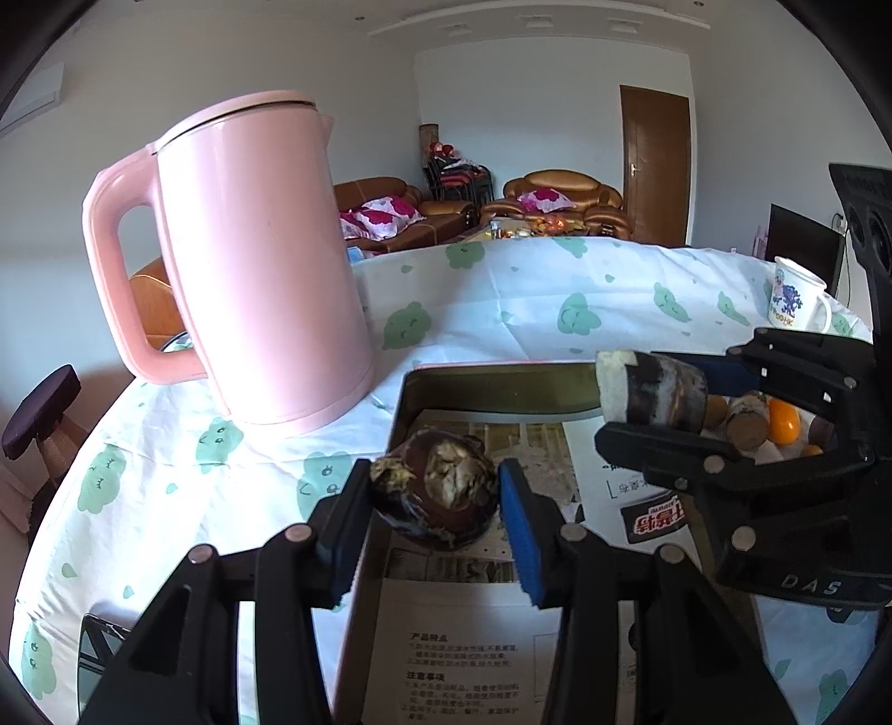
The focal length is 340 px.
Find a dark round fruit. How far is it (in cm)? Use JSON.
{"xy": [441, 508], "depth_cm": 9.8}
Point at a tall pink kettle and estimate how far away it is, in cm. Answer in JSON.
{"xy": [262, 268], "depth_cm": 17.2}
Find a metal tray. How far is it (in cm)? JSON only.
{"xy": [502, 385], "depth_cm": 20.6}
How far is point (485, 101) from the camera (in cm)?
317.6
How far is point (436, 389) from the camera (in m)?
0.211
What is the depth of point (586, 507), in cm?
16.1
